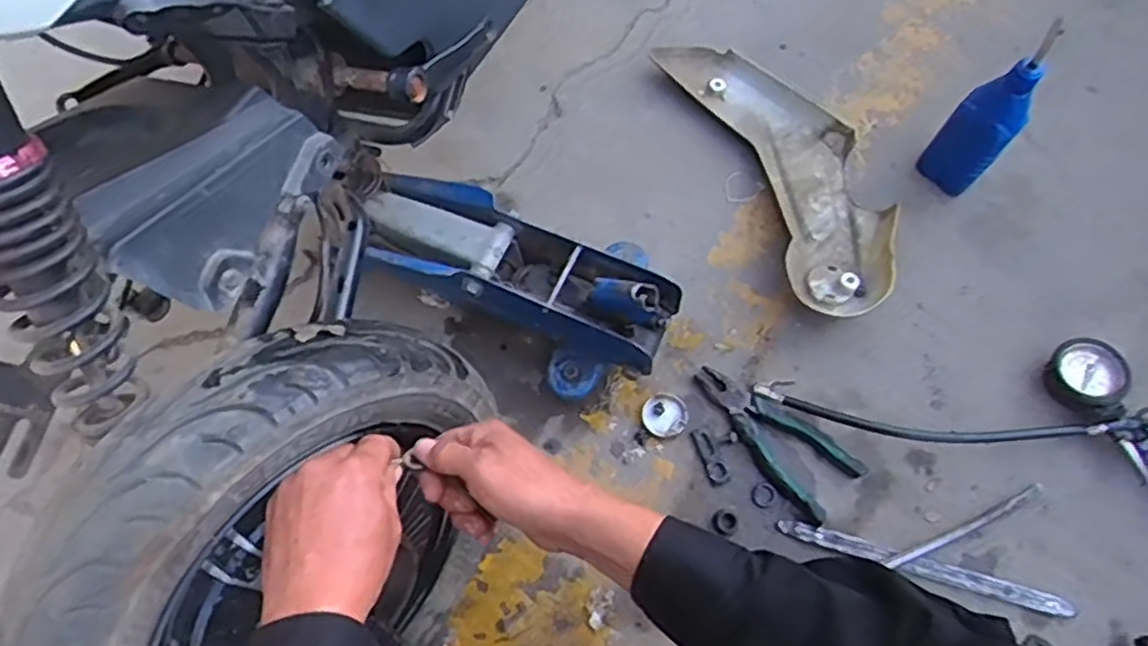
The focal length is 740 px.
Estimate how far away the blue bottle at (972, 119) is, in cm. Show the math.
Edges: (1041, 65), (937, 186)
True span across the view ≈ 18.2 cm
Span in pixels = √((1041 - 937)² + (186 - 65)²) = 160 px
Depth = focal length · true span / span in pixels = 740 · 18.2 / 160 = 84.2 cm
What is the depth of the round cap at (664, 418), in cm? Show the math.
Edges: (640, 416), (688, 416)
True span across the view ≈ 5.2 cm
Span in pixels = 688 - 640 = 48 px
Depth = focal length · true span / span in pixels = 740 · 5.2 / 48 = 80.2 cm
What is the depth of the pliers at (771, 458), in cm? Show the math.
Edges: (703, 366), (821, 524)
True span across the view ≈ 21.1 cm
Span in pixels = √((821 - 703)² + (524 - 366)²) = 197 px
Depth = focal length · true span / span in pixels = 740 · 21.1 / 197 = 79.3 cm
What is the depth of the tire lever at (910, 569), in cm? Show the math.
Edges: (775, 525), (1077, 612)
True span across the view ≈ 31.3 cm
Span in pixels = √((1077 - 775)² + (612 - 525)²) = 314 px
Depth = focal length · true span / span in pixels = 740 · 31.3 / 314 = 73.8 cm
